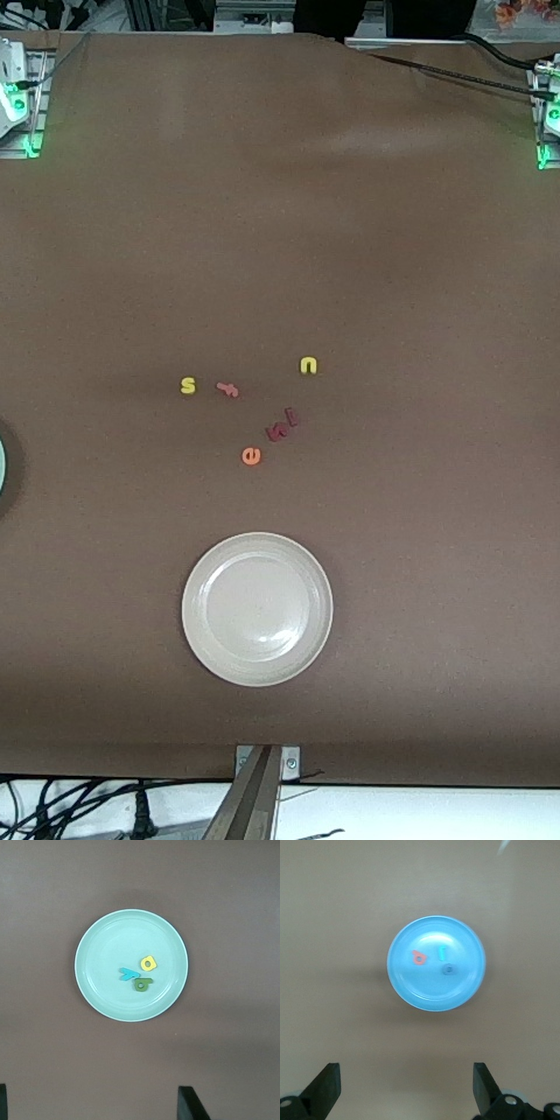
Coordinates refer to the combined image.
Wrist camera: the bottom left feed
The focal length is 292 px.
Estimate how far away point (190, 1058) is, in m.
0.561
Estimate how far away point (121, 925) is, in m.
0.516
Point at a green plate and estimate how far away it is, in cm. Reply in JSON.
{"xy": [131, 964], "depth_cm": 52.9}
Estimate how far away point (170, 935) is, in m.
0.507
